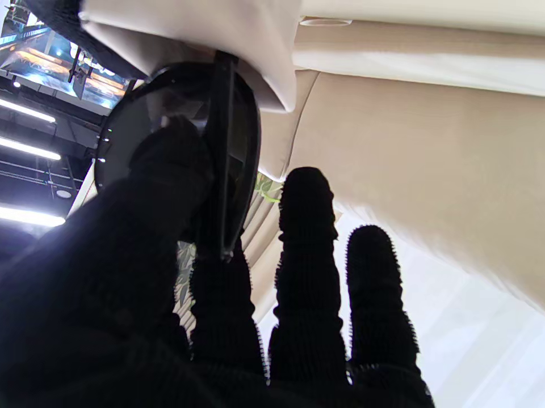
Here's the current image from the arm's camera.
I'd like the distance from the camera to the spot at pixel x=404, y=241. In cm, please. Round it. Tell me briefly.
Looks like 41 centimetres.
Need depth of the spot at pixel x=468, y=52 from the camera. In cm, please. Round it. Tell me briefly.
About 43 centimetres.
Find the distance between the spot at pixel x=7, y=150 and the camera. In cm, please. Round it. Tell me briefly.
375 centimetres, roughly.
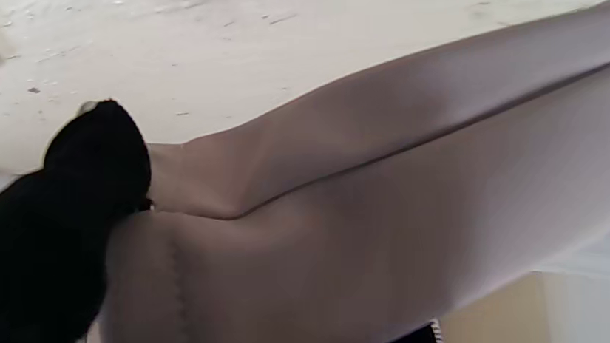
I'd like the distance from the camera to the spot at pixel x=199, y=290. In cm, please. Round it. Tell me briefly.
Looks like 8 centimetres.
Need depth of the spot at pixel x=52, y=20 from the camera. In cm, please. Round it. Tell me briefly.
About 28 centimetres.
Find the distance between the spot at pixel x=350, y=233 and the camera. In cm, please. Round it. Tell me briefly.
10 centimetres, roughly.
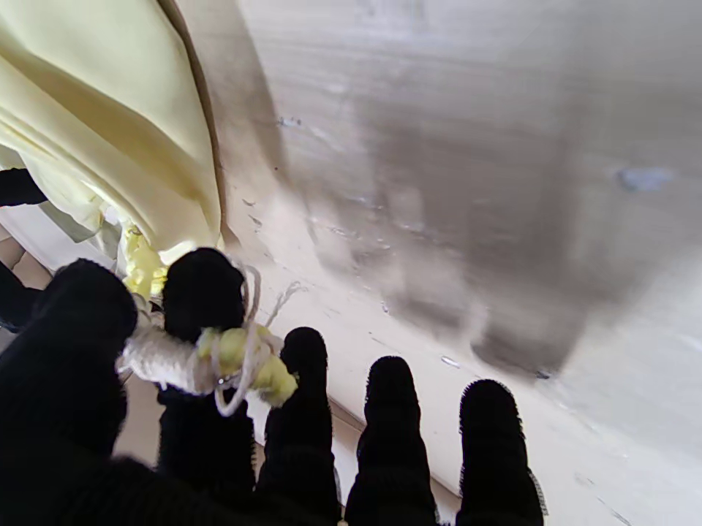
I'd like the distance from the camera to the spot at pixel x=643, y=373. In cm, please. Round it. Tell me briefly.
Looks like 11 centimetres.
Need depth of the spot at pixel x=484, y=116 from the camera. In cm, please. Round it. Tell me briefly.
About 8 centimetres.
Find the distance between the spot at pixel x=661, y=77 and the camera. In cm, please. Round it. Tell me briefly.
6 centimetres, roughly.
